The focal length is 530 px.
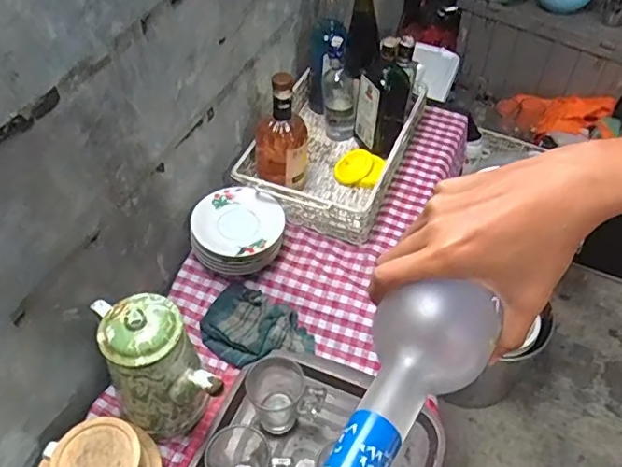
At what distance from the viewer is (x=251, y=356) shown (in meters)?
0.797

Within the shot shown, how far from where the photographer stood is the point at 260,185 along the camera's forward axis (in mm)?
919

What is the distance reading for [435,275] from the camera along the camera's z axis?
32.0 centimetres

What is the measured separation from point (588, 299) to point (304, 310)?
139.4 centimetres

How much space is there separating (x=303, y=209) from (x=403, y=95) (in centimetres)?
28.7

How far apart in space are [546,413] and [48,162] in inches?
60.15

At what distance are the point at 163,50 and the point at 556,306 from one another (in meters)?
1.587

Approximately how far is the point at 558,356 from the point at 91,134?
1565 mm

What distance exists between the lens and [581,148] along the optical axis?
12.53 inches

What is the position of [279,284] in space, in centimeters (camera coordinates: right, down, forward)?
(-5.2, 8.5, 88.8)

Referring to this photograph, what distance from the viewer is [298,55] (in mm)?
1104

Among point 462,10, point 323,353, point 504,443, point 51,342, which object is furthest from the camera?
point 462,10

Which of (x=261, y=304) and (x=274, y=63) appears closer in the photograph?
(x=261, y=304)

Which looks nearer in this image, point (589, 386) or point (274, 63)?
point (274, 63)

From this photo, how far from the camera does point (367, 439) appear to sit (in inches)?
10.43

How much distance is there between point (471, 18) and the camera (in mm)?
1691

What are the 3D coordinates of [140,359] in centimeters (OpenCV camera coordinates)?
(-19.5, 14.4, 60.9)

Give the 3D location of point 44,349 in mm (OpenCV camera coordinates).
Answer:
(-332, 145, 663)

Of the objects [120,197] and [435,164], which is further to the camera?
[435,164]

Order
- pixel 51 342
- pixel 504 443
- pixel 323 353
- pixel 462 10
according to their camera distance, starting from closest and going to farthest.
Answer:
pixel 51 342 < pixel 323 353 < pixel 504 443 < pixel 462 10

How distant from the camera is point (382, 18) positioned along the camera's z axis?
183.1cm

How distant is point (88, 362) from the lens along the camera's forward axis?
0.764 m

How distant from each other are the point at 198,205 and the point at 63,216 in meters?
0.296
